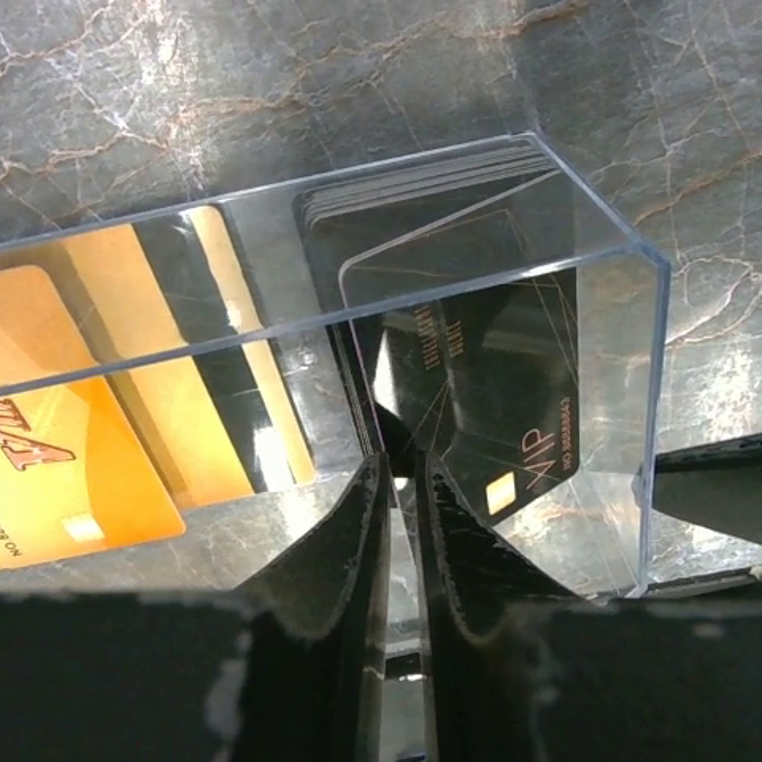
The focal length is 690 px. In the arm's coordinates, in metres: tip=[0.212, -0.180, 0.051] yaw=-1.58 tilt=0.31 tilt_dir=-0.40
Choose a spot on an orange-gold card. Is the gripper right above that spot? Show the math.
Orange-gold card: pixel (2, 483)
Going straight down, the gripper lands at: (399, 447)
Offset right in the image: about -0.101 m
Offset up in the image: about -0.022 m
Image right, in the arm's axes = (cos(yaw), sin(yaw)) = (cos(-1.58), sin(-1.58)) = (-0.009, -1.000)
Image up, in the arm's axes = (-sin(yaw), cos(yaw)) = (1.000, -0.009)
Move = offset right * image right + offset up * image up = -0.101 * (-0.009, -1.000) + (-0.022) * (1.000, -0.009) = (-0.021, 0.101) m
New position = tip + move = (0.212, -0.180) + (-0.021, 0.101) = (0.191, -0.079) m
Distance to move = sqrt((-0.021)^2 + 0.101^2) = 0.103 m
Lined up (within 0.02 m)? 0.103 >= 0.02, so no
